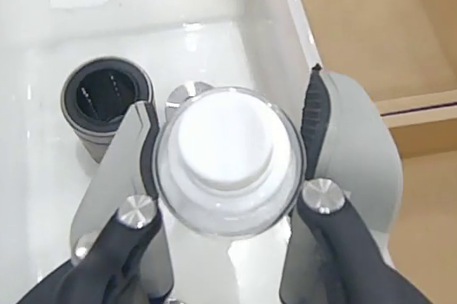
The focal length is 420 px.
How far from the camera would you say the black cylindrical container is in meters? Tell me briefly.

From the viewpoint of this photo, the black cylindrical container is 0.261 m away.

